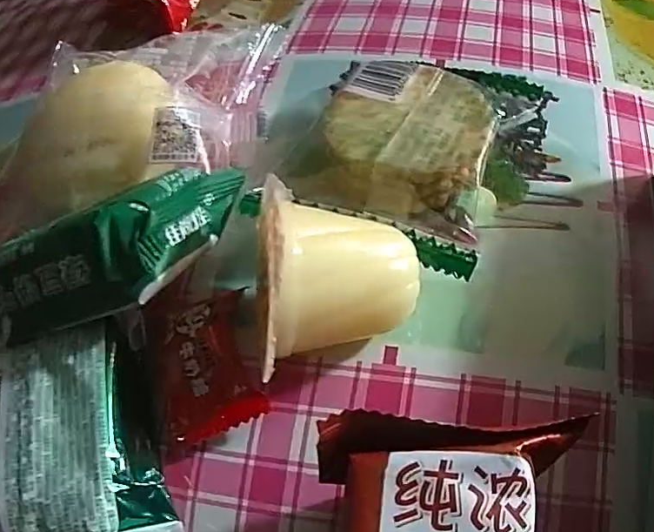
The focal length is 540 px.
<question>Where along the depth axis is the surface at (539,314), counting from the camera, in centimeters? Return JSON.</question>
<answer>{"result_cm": 14}</answer>
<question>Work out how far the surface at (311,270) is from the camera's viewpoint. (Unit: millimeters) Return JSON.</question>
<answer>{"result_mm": 117}</answer>
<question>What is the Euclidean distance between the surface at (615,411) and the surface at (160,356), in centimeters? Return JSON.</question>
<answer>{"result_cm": 12}</answer>
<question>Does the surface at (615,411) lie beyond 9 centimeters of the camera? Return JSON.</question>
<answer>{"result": true}</answer>
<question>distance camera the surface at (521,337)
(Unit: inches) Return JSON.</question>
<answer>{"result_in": 5}</answer>
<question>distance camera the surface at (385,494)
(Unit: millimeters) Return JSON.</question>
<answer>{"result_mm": 95}</answer>
